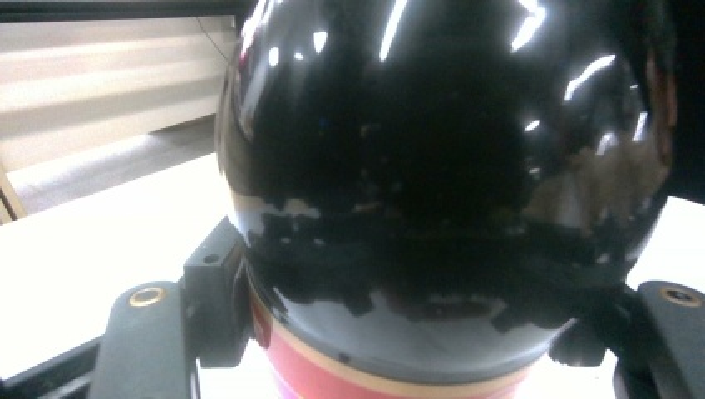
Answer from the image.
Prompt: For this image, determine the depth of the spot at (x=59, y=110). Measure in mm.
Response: 1112 millimetres

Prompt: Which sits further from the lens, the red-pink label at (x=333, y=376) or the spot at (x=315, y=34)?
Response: the red-pink label at (x=333, y=376)

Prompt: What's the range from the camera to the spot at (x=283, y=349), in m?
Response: 0.08 metres

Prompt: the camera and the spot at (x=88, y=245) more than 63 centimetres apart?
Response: no

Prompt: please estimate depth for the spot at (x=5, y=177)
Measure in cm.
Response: 106 centimetres

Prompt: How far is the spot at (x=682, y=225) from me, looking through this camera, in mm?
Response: 329 millimetres

